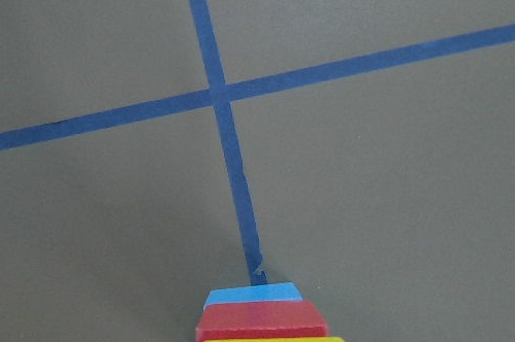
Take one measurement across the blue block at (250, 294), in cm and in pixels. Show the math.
True span ≈ 4.8 cm
Endpoints: (207, 298), (297, 291)
Span in pixels = √((297 - 207)² + (298 - 291)²) = 90 px
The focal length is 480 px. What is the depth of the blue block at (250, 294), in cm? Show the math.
Distance from the camera = focal length · true span / span in pixels = 480 · 4.8 / 90 = 25.6 cm
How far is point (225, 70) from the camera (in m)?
0.279
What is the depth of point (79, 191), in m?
0.278
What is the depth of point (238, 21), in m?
0.280
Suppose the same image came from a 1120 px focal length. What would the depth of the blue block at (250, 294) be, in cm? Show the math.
Distance from the camera = focal length · true span / span in pixels = 1120 · 4.8 / 90 = 59.7 cm
